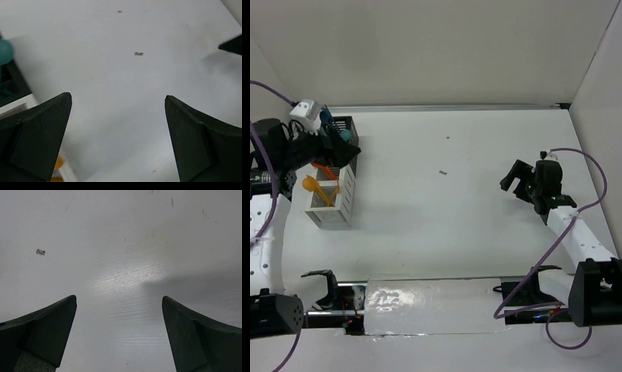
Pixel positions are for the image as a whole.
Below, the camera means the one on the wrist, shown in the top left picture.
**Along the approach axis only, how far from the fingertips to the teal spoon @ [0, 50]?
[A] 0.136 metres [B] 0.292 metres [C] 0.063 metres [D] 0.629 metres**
A

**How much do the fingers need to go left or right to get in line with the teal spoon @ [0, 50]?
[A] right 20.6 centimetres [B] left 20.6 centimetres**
B

